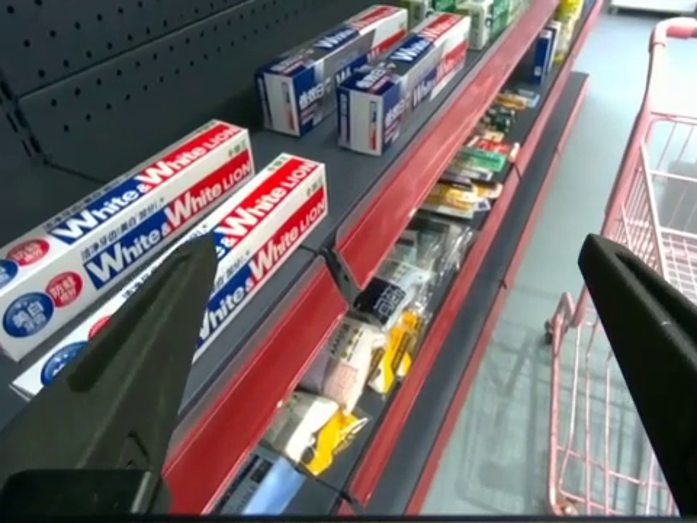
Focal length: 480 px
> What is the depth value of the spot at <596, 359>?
Around 134 centimeters.
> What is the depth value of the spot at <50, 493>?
Around 6 centimeters.
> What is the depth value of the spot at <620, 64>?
Around 271 centimeters.
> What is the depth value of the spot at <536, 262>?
Around 161 centimeters.
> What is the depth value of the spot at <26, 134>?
Around 44 centimeters.
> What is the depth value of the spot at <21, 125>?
Around 43 centimeters.
